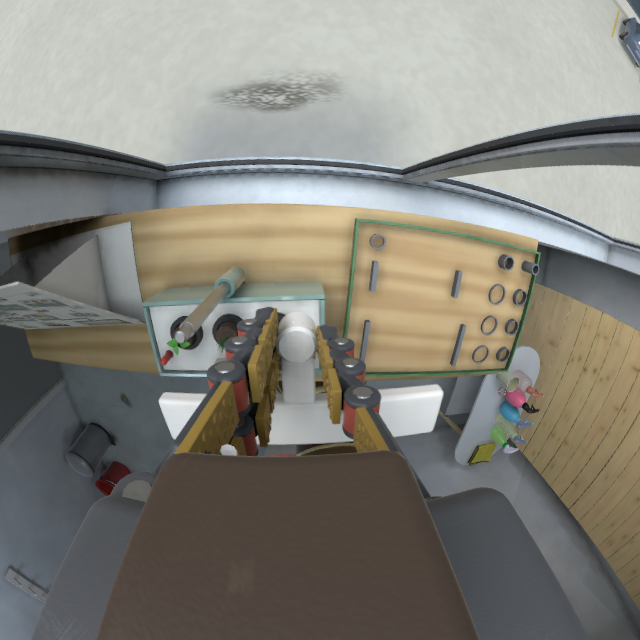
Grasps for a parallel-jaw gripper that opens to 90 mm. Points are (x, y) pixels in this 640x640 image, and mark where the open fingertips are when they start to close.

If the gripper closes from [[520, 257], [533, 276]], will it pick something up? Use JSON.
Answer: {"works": true}

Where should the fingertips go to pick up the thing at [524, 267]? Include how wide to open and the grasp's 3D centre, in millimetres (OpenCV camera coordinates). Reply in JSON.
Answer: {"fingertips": [[524, 276], [529, 256]], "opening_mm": 43, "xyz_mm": [428, -110, 466]}

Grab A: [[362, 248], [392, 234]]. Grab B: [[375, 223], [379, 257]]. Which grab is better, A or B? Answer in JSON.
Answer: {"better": "A", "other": "blocked"}

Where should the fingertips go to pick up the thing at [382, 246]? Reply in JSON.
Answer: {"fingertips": [[375, 229], [377, 253]]}

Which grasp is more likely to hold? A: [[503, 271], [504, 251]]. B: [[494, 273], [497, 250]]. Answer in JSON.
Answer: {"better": "A", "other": "slips"}

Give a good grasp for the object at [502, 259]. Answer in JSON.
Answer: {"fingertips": [[501, 273], [507, 249]]}

